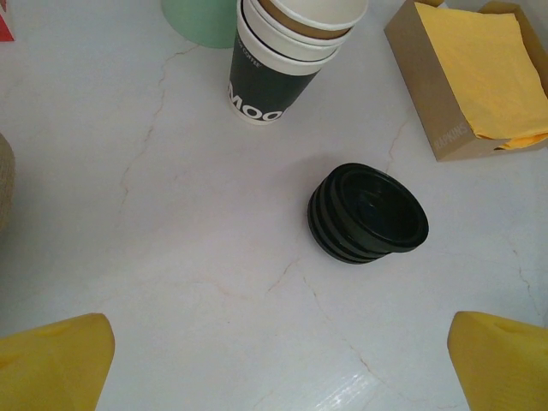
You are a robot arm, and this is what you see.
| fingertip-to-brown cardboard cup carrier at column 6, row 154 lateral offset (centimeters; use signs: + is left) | +17.6 |
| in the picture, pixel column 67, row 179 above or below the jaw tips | above |
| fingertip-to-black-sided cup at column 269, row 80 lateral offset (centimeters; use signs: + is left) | +0.8 |
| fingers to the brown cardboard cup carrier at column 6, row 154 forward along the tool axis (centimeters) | 13.8 |
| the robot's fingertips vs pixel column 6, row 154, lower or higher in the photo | lower |
